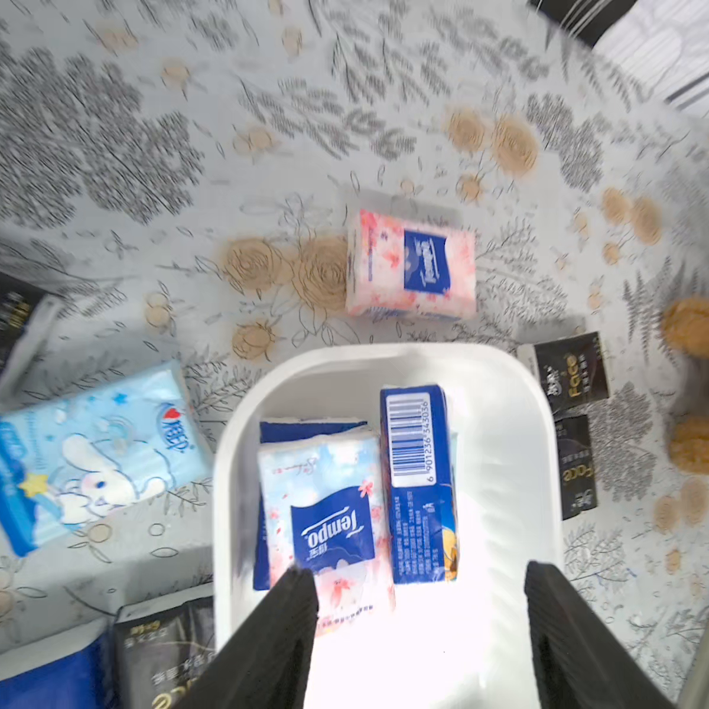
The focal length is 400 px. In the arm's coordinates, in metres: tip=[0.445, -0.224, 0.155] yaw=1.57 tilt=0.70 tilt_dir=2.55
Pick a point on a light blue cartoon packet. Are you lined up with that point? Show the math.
Light blue cartoon packet: at (70, 459)
Spot straight below the gripper: (333, 504)
Offset right in the image ~ -0.097 m
Offset up in the image ~ 0.019 m
Image right, in the arm's axes = (cos(yaw), sin(yaw)) = (cos(1.57), sin(1.57)) = (0.001, 1.000)
Image up, in the arm's axes = (-sin(yaw), cos(yaw)) = (-1.000, 0.001)
Move = offset right * image right + offset up * image up = -0.097 * (0.001, 1.000) + 0.019 * (-1.000, 0.001) = (-0.019, -0.097) m
New position = tip + move = (0.445, -0.224) + (-0.019, -0.097) = (0.426, -0.321) m
Distance to move = sqrt((-0.019)**2 + (-0.097)**2) = 0.099 m
Lined up (within 0.02 m)? 0.099 >= 0.02, so no
